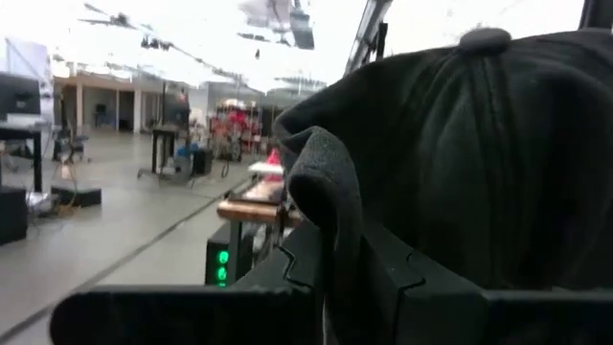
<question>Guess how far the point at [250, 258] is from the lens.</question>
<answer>2358mm</answer>
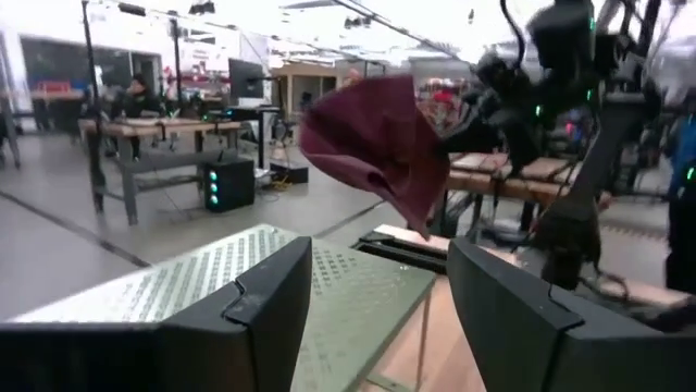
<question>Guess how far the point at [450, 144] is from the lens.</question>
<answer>470mm</answer>
